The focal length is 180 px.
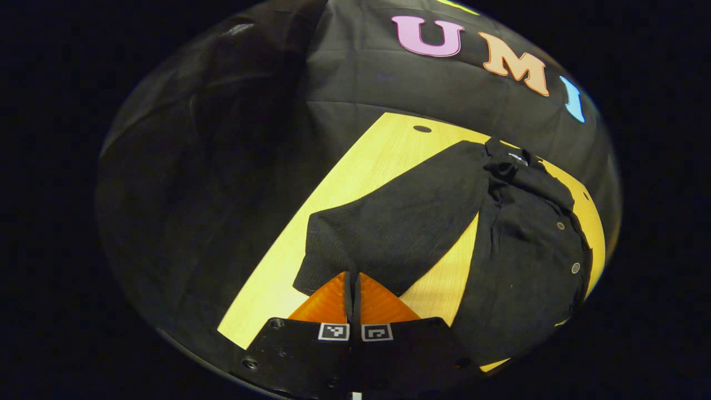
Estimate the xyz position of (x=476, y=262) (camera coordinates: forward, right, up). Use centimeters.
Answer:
(14.9, 13.4, -7.6)

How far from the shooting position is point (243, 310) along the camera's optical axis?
0.396ft

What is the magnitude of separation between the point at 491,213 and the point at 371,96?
2.297 ft

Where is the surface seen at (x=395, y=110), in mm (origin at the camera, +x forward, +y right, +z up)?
(650, 170, 446)

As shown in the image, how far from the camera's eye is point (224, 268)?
1.058 ft

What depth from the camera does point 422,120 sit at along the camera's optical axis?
1.592 feet

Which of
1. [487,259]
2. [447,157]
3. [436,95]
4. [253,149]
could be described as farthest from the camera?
[436,95]

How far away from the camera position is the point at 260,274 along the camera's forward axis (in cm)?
15.5

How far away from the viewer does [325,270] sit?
0.497 ft

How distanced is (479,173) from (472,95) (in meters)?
0.547

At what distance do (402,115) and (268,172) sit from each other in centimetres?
50.0

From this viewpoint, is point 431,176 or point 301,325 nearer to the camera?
point 301,325

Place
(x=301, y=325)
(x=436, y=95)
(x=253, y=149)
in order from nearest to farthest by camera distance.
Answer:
(x=301, y=325) → (x=253, y=149) → (x=436, y=95)

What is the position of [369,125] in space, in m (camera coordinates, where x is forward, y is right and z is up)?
(0.729, 0.064, 0.394)

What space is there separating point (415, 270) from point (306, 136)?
0.801 m

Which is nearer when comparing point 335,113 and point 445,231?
point 445,231

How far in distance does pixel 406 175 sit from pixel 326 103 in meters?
0.664

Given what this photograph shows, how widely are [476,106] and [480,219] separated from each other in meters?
0.642

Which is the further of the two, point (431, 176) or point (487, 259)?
point (431, 176)

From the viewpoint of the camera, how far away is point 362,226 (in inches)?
7.26

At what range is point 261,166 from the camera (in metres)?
0.488

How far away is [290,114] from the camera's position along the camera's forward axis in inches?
22.69

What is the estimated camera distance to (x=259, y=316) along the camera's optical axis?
0.392ft
